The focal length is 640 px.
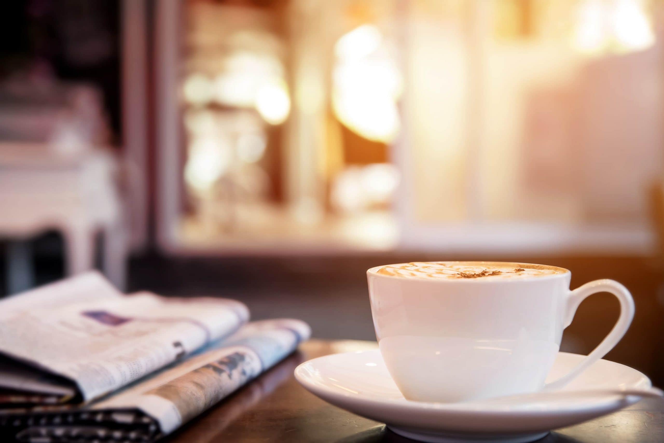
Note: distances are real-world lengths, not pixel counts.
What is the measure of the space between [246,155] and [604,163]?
3575 mm

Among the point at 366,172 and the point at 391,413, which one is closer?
the point at 391,413

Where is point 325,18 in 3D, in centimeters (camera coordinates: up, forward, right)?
(201, 634, -6)

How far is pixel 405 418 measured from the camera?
0.36 meters

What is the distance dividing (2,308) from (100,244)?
2.40 m

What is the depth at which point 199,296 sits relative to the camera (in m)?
2.74

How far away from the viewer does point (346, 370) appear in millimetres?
477

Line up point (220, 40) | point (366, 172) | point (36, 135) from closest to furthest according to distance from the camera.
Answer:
point (36, 135) < point (220, 40) < point (366, 172)

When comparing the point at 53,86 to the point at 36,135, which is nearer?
the point at 36,135

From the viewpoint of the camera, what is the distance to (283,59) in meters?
6.60

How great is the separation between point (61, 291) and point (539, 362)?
1.43 ft

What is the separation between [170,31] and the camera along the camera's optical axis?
3.94 meters

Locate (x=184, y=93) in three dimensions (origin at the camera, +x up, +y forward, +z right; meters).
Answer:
(0.87, 4.34, -1.00)

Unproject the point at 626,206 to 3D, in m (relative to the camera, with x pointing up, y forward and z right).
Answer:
(0.09, 3.90, 1.79)

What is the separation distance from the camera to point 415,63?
12.6 ft

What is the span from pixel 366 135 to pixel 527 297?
266 inches

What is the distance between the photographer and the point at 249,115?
6316mm

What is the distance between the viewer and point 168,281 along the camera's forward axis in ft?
10.6

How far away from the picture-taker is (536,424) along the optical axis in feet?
1.13

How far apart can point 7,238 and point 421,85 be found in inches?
96.9

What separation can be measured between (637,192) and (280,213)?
3567 millimetres

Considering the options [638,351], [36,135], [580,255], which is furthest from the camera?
[580,255]

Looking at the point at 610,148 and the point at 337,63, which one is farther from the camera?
the point at 337,63
